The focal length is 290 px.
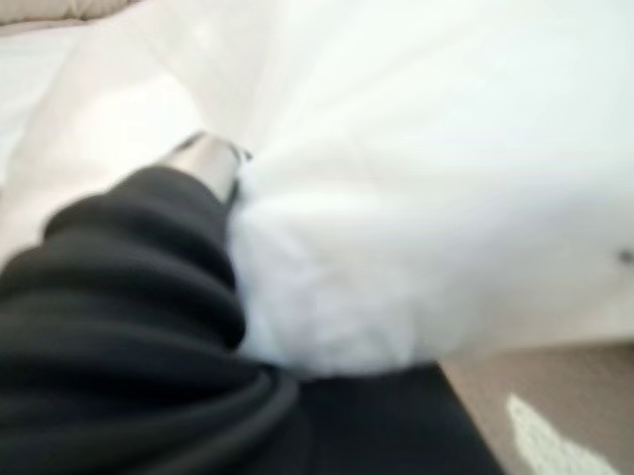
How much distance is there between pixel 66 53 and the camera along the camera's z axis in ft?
1.207

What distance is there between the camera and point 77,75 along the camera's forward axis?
33.2 centimetres

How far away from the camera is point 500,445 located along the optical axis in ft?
0.455

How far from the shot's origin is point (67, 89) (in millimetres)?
313

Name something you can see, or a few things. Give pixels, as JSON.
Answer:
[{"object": "duvet", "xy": [395, 228]}]
